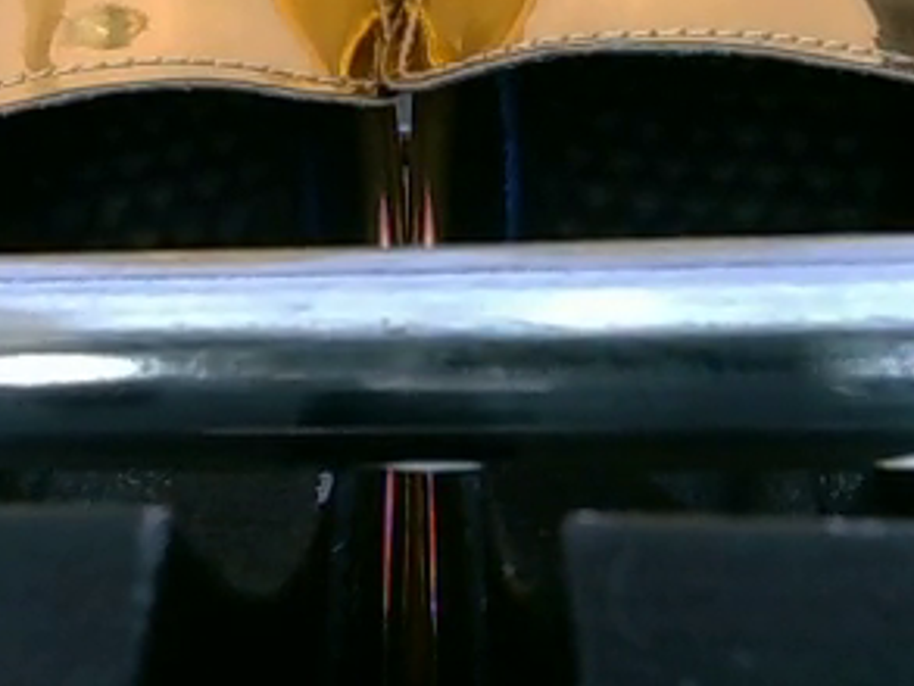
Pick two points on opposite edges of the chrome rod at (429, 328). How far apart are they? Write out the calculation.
Physical size ≈ 1.4 cm
Opposite edges: (429, 252), (431, 449)
Apparent size = √((431 - 429)² + (449 - 252)²) = 197 px
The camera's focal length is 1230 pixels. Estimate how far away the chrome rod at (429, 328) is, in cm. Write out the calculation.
Distance = focal length × physical size / apparent size = 1230 × 1.4 / 197 = 8.7 cm
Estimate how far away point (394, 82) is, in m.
0.165
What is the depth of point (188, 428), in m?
0.085
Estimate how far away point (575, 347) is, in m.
0.082
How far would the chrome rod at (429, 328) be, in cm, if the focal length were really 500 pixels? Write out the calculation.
Distance = focal length × physical size / apparent size = 500 × 1.4 / 197 = 3.6 cm
